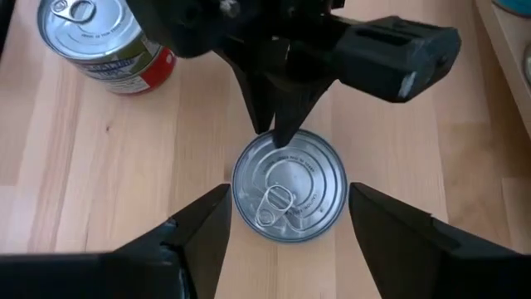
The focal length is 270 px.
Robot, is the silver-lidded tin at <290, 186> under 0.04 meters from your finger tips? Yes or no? no
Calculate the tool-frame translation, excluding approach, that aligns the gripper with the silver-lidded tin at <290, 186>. right: 0.010 meters / down: 0.039 meters
